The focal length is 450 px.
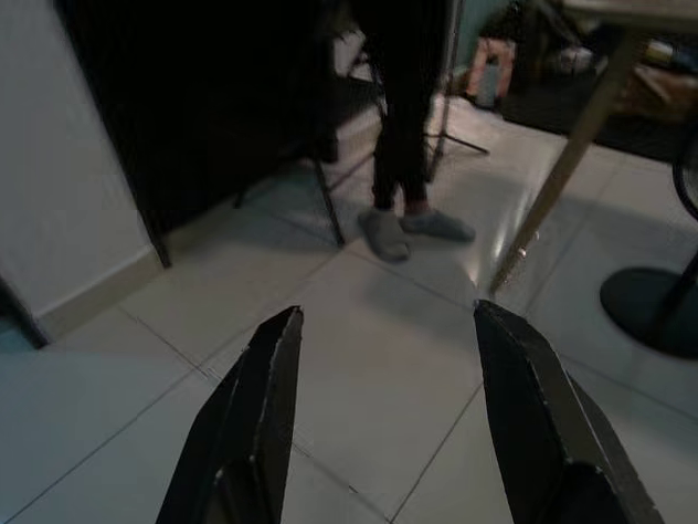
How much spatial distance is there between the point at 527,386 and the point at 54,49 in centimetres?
103.8

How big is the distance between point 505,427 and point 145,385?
984 mm

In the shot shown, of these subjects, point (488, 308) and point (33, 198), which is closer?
point (488, 308)

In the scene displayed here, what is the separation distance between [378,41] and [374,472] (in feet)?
2.83

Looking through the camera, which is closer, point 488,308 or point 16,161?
point 488,308

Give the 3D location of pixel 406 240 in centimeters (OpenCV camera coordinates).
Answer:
(15.7, -5.8, 123.8)

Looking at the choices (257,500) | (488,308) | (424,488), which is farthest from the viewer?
(424,488)

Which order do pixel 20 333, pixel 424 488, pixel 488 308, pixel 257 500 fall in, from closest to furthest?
1. pixel 257 500
2. pixel 488 308
3. pixel 424 488
4. pixel 20 333

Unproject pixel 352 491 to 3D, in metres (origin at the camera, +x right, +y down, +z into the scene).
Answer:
(0.007, 0.395, 0.784)

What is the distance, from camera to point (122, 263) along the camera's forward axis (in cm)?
108.8

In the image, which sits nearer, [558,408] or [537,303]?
[558,408]

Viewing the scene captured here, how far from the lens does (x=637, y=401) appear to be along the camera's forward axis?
0.91 m

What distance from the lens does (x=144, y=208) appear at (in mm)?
1089

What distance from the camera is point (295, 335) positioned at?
105 millimetres

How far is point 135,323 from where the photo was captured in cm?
106.7

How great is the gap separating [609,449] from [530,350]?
0.80 inches

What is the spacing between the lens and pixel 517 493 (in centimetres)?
7.7

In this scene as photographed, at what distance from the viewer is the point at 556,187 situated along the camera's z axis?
94.4 cm

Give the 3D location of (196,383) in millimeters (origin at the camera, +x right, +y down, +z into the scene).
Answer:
(-312, 247, 933)

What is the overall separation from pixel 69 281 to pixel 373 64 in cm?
83.1

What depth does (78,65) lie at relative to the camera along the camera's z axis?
0.88 metres

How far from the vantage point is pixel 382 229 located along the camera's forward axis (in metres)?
1.25

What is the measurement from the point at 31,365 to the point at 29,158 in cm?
43.9
